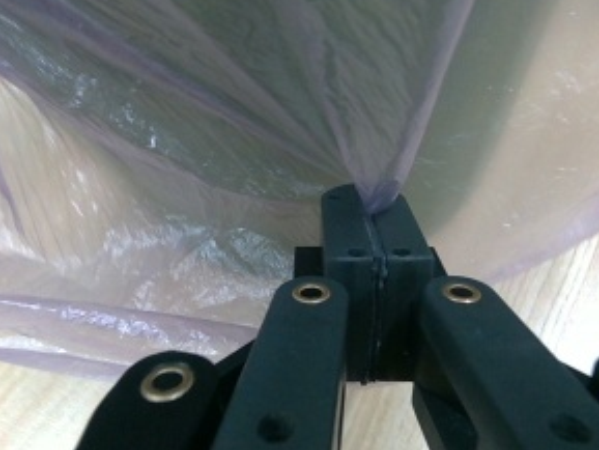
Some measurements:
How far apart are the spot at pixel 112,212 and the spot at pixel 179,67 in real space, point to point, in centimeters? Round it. 6 centimeters
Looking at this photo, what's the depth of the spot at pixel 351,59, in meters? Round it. 0.16 meters
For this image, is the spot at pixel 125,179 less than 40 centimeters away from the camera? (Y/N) Y
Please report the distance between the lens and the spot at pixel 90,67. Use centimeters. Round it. 18 centimeters
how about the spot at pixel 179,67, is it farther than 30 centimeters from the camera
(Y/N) N
